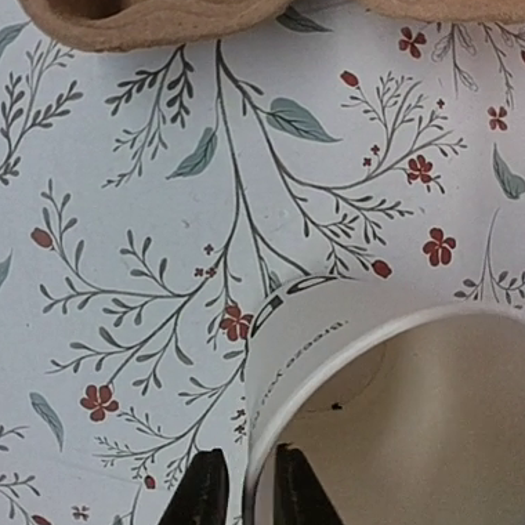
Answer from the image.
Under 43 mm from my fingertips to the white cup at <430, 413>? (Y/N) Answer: N.
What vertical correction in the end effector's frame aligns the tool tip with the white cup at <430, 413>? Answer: Down by 44 mm.
